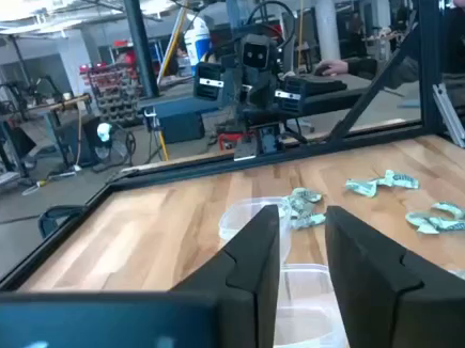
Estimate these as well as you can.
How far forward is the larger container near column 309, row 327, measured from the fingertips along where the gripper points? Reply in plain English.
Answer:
The remaining forward travel before the fingers are even with the larger container near column 309, row 327 is 104 mm.
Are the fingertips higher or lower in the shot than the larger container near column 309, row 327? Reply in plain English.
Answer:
The fingertips are higher in the shot.
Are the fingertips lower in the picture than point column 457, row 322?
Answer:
No.
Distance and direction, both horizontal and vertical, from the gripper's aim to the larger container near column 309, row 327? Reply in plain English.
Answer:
The gripper is lined up with the larger container near column 309, row 327 once it moves 18 mm to the right and 151 mm down.
